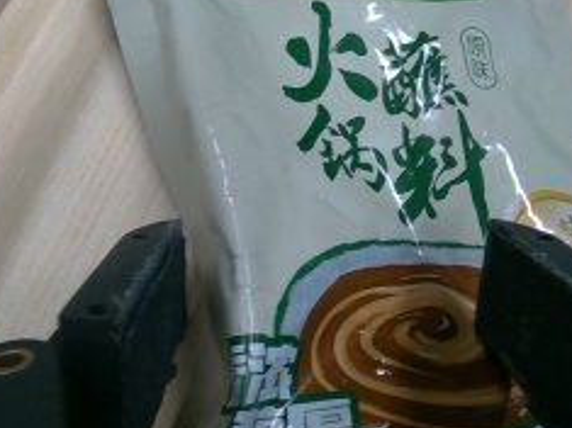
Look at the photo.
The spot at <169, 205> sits 11.6 cm from the camera.
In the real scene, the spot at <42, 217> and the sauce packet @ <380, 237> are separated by 7.1 cm, point to point.
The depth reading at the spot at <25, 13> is 13.0 cm.
